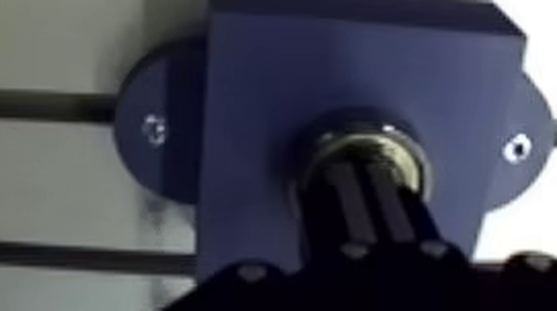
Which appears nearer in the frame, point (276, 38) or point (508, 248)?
point (276, 38)

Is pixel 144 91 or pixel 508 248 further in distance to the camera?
pixel 508 248

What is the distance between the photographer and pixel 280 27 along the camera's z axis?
0.175 meters

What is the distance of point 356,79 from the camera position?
18.2 cm

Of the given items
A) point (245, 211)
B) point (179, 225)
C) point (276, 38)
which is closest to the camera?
point (276, 38)

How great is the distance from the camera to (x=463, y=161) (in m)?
0.194

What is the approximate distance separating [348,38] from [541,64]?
0.217ft

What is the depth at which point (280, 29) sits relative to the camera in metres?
0.175

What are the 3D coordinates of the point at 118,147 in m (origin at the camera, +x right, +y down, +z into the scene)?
(-0.041, -0.002, 0.201)

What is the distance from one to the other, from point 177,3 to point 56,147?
0.175 ft

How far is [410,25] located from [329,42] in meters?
0.019

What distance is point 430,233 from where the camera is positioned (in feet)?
0.507

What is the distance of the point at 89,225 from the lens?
8.79 inches

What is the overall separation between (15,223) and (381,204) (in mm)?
116

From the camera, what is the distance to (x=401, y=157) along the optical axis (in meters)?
0.182

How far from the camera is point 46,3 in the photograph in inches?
7.50

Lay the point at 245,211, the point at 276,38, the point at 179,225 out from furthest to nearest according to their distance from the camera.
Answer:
the point at 179,225 → the point at 245,211 → the point at 276,38

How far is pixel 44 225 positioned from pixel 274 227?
71 millimetres

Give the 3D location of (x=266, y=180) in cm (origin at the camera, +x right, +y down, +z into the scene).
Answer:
(-0.3, 0.6, 19.2)

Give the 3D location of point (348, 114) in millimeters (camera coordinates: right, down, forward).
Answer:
(16, -10, 185)

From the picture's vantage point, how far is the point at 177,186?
206 millimetres

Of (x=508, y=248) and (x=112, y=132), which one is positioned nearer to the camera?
(x=112, y=132)

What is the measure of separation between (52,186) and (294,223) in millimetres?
71
